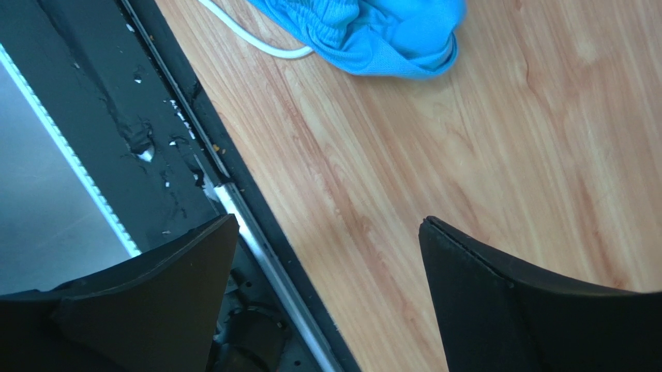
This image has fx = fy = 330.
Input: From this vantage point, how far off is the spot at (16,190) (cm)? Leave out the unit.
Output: 33.7
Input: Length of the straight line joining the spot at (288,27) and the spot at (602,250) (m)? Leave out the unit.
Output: 0.335
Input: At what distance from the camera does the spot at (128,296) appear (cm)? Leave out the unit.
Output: 7.2
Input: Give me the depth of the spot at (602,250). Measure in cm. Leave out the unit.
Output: 29.5
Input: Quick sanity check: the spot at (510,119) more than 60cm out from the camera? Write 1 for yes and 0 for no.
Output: 0
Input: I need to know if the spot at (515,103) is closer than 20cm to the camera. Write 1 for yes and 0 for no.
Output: 0
